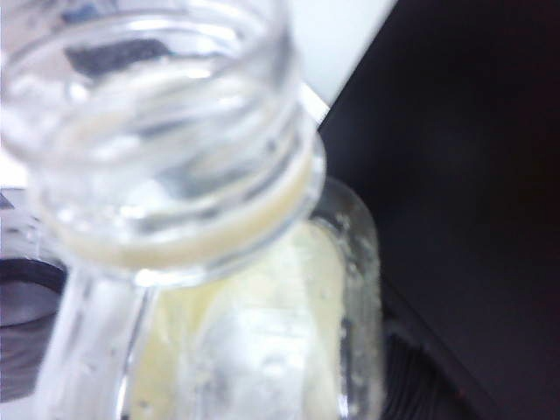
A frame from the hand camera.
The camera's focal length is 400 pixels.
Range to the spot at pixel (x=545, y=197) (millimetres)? 199 millimetres
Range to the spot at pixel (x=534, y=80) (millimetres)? 188 millimetres
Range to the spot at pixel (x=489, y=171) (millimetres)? 214 millimetres
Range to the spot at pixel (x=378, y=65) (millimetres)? 242 millimetres
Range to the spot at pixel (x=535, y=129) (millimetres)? 194 millimetres
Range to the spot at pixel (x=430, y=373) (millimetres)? 330 millimetres
